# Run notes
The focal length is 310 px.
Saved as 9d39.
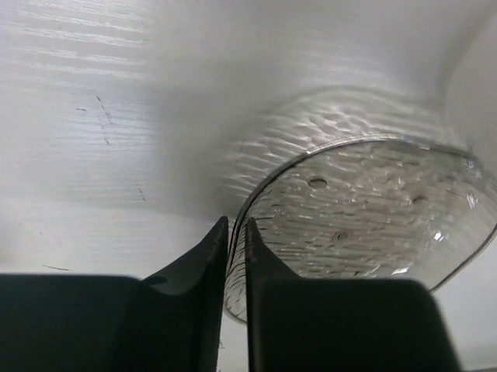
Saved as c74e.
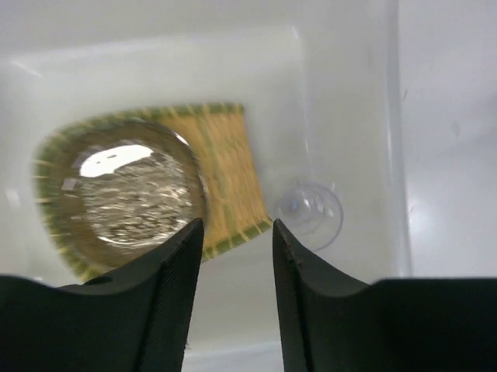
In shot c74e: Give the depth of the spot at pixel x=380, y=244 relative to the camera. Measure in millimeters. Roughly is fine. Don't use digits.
Three hundred sixty-nine millimetres
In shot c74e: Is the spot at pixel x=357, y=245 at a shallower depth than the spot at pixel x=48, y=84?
No
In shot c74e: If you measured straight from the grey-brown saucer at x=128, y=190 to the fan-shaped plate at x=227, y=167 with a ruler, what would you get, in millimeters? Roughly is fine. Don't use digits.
One hundred two millimetres
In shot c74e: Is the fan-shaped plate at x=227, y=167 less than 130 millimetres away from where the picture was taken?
No
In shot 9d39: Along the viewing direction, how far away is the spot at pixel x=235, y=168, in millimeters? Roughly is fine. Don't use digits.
One hundred thirty-three millimetres
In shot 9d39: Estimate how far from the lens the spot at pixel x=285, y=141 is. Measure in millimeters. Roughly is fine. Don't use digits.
One hundred twenty-nine millimetres
